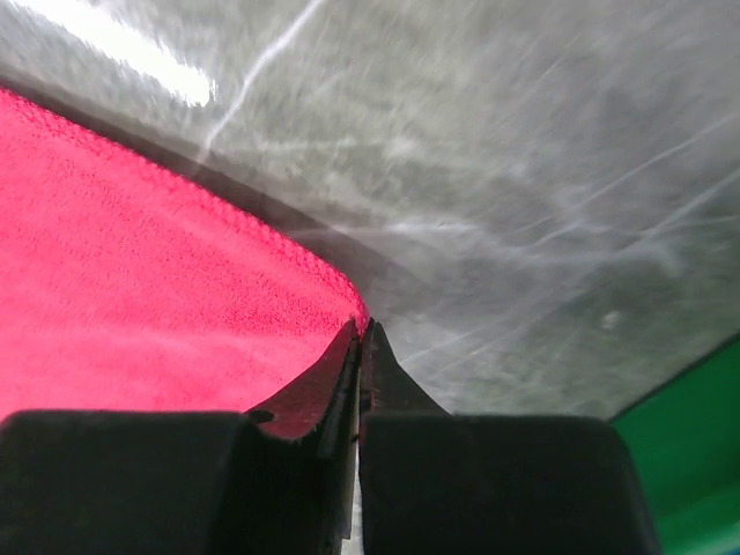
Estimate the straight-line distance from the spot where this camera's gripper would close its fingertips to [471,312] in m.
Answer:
0.04

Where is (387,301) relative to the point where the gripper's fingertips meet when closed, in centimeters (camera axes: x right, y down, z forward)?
(0.9, -0.9, 1.6)

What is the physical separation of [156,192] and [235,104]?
0.04 meters

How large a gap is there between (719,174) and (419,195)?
88 millimetres

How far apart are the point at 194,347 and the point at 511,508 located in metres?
0.17

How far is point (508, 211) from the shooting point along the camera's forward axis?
0.466 feet

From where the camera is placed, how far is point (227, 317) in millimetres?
164

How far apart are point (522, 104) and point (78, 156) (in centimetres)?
12.9

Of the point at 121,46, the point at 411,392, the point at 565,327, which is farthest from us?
the point at 565,327

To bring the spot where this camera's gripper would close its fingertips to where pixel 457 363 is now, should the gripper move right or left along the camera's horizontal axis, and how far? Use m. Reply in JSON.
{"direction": "right", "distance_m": 0.037}

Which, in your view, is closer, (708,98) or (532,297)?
(708,98)

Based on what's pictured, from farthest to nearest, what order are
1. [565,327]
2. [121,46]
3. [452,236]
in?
[565,327] → [452,236] → [121,46]

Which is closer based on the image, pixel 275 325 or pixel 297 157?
pixel 297 157

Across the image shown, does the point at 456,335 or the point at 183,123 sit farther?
the point at 456,335

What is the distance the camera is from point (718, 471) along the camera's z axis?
14.4 centimetres

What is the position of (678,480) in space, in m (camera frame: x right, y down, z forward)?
(0.102, 0.070, 0.154)

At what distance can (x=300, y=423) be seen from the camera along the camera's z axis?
0.07m

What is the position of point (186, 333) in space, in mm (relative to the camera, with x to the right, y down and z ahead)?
(-72, 22, 170)

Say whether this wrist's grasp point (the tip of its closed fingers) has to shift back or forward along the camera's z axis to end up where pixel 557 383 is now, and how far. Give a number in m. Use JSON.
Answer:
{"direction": "forward", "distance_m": 0.039}

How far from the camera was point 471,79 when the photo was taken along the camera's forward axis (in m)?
0.12

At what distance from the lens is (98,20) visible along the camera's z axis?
0.12m

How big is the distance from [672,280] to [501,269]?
0.06 metres

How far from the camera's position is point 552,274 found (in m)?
0.16

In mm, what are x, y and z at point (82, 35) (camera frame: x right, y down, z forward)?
(-77, -62, 117)

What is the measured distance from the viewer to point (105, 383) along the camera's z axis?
7.59 inches

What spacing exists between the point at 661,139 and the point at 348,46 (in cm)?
9.0

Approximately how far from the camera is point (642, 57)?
0.376 feet
